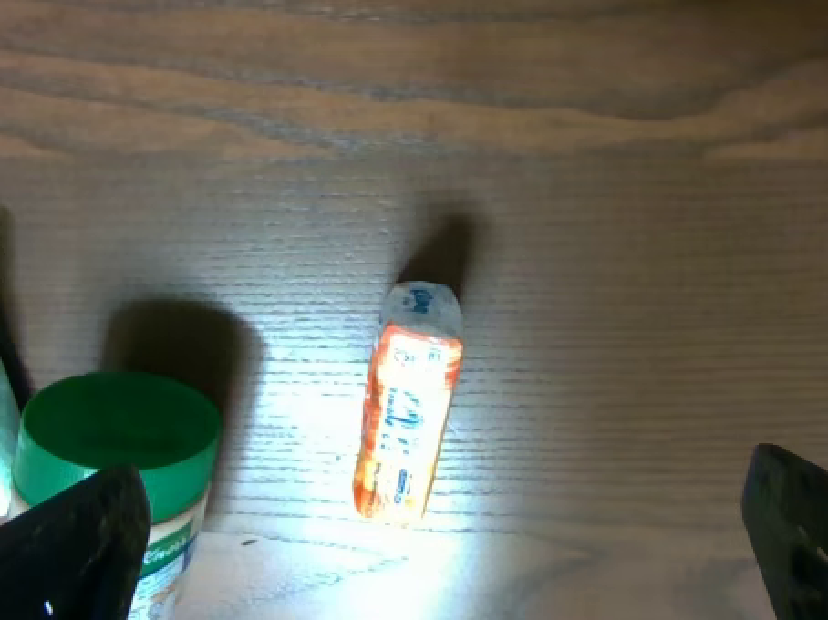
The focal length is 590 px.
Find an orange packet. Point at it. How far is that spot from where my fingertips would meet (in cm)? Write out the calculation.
Where the fingertips would meet: at (430, 506), depth ~ 9.5 cm
Orange packet: at (414, 365), depth ~ 18.7 cm
Ahead = object depth - fingertip depth = 18.7 - 9.5 = 9.2 cm
Right of the fingertips ~ -0.5 cm
Down from the fingertips ~ -1.1 cm
Total distance = sqrt(ahead**2 + right**2 + down**2) = sqrt(9.2**2 + (-0.5)**2 + (-1.1)**2) = 9.3 cm
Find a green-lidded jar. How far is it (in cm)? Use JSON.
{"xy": [103, 420], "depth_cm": 20.8}
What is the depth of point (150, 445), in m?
0.204
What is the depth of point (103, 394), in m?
0.220
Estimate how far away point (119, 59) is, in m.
0.213
